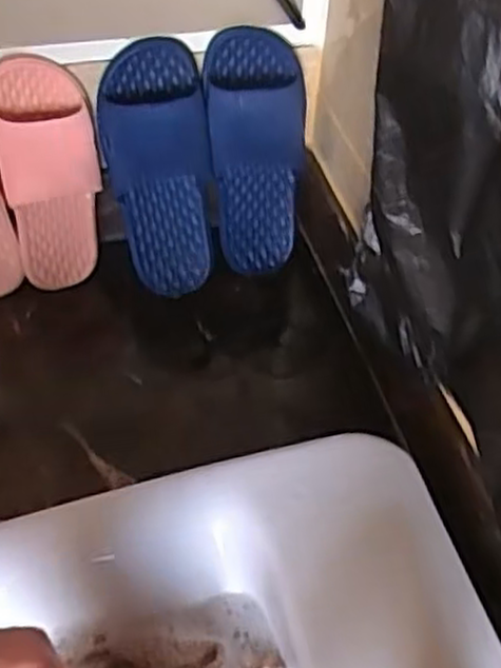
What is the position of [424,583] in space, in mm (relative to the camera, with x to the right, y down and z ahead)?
(129, 182, 608)

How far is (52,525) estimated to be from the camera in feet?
2.074

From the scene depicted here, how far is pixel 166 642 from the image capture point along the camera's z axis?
62.8 centimetres

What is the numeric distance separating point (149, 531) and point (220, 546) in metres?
0.058

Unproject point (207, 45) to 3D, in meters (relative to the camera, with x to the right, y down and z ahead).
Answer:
(-0.044, -0.292, 0.766)

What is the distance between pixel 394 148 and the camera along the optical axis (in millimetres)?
526

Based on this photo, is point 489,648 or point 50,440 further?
point 50,440

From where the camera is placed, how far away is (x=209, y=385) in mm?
839

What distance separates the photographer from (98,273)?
0.919m

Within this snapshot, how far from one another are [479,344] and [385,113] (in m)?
0.214

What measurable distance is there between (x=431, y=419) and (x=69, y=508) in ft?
1.062

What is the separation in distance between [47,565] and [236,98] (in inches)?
17.62

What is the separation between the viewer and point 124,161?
807 millimetres

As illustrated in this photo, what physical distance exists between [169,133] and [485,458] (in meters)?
0.419

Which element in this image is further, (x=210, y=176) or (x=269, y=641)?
(x=210, y=176)

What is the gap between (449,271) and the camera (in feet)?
1.946

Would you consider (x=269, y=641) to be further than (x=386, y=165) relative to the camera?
Yes

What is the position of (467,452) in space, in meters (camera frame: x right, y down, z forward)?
(0.179, 0.096, 0.665)

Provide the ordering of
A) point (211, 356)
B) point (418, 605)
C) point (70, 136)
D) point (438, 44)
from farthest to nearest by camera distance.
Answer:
point (211, 356) → point (70, 136) → point (418, 605) → point (438, 44)

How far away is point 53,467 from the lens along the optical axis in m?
0.751

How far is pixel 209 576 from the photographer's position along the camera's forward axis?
2.121ft

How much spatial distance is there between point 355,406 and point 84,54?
43.9 centimetres

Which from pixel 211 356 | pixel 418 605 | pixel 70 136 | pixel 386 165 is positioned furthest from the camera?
pixel 211 356
